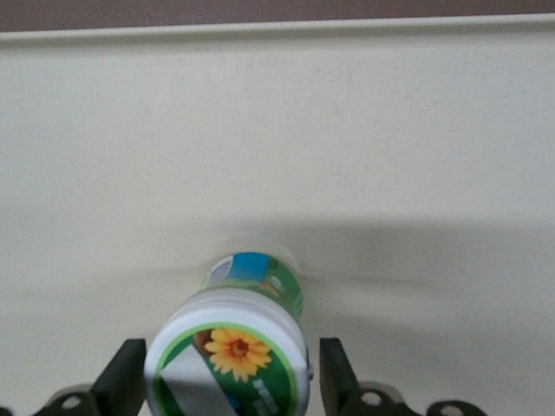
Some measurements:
**Question:** How far away does the green gum at (227, 381) sit from the point where this was shot? I need it in m. Just the number.
**Answer:** 0.130

**Question:** How far away does point (339, 368) sit from the point where this was shot? I need it in m. Just the number.
**Answer:** 0.120

**Question:** How far away does the cream tray at (452, 163) sit from the point where this was shot? I need it in m. Just the number.
**Answer:** 0.203

